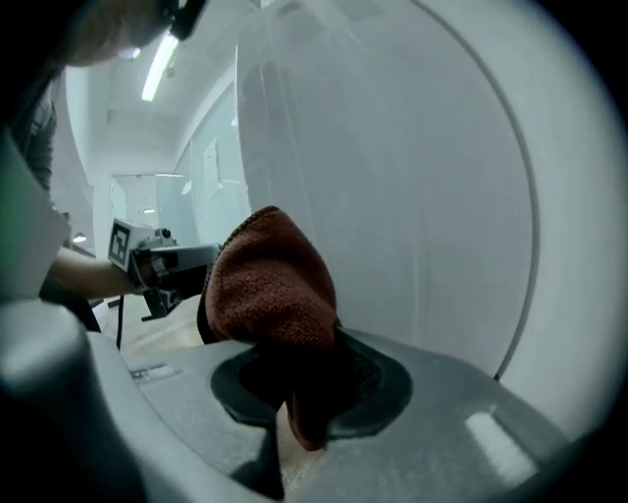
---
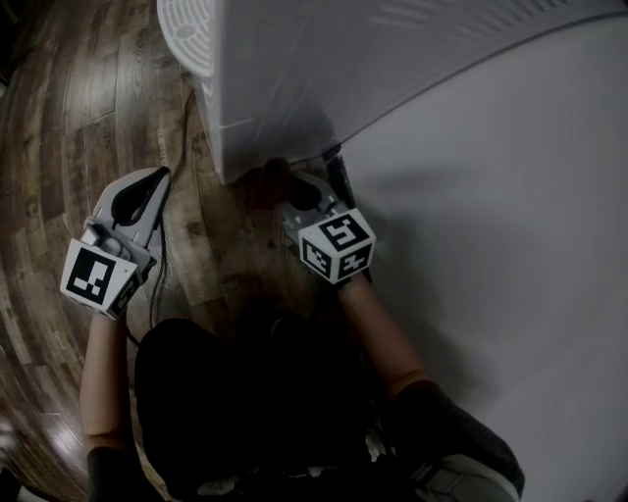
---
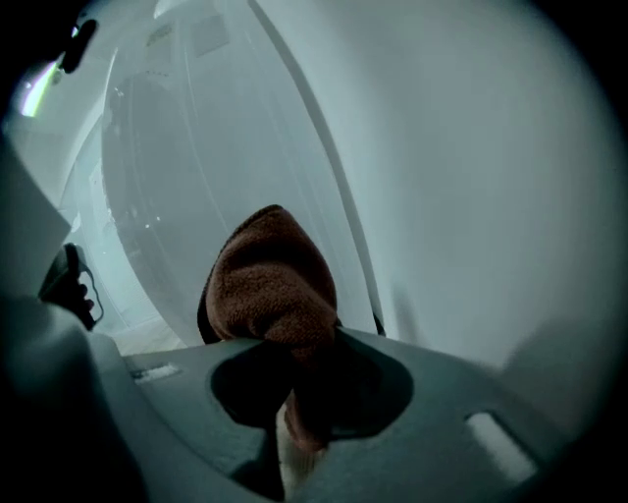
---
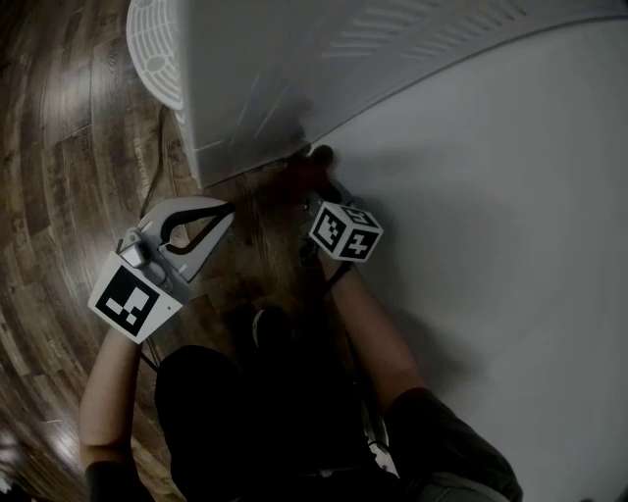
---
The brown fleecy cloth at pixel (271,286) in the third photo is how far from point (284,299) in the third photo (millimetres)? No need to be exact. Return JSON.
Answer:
{"answer_mm": 10}
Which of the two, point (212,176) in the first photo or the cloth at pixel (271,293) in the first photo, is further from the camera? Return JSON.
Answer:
{"answer": "point (212,176) in the first photo"}
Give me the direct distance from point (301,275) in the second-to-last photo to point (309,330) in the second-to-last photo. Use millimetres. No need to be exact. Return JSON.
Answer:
{"answer_mm": 36}
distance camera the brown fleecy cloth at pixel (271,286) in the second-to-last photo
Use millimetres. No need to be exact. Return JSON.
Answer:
{"answer_mm": 82}
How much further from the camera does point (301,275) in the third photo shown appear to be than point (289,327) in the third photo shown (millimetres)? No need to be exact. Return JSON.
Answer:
{"answer_mm": 23}
